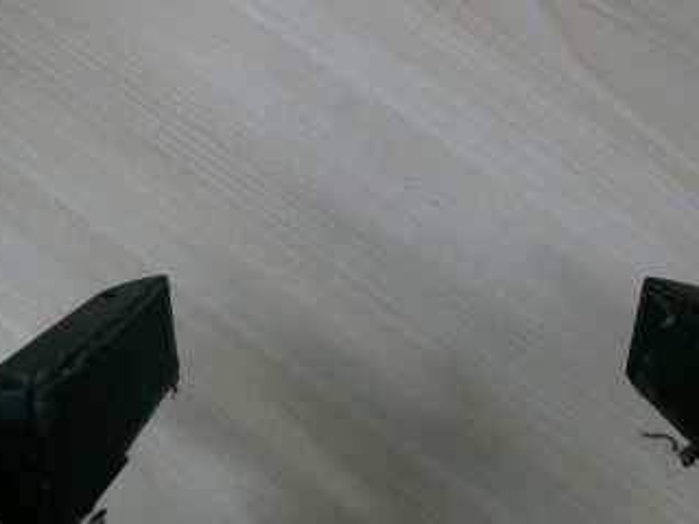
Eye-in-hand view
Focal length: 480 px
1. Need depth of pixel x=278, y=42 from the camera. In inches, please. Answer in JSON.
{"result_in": 5.7}
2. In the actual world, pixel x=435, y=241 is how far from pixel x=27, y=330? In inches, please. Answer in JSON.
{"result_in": 4.3}
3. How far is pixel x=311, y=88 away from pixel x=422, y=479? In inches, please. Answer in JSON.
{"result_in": 4.4}
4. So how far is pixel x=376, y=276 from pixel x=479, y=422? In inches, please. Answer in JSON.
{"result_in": 1.8}
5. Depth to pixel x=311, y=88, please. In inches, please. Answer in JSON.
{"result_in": 5.6}
